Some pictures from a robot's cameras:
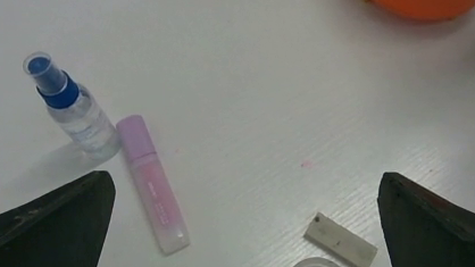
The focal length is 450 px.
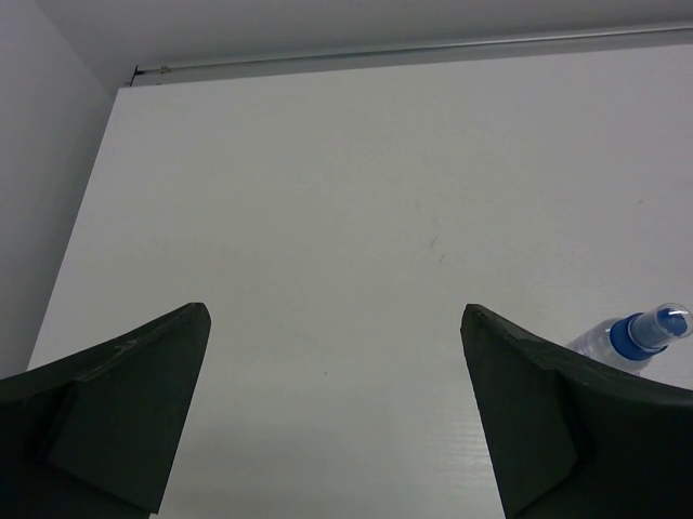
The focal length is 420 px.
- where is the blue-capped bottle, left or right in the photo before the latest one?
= left
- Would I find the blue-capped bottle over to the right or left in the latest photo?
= right
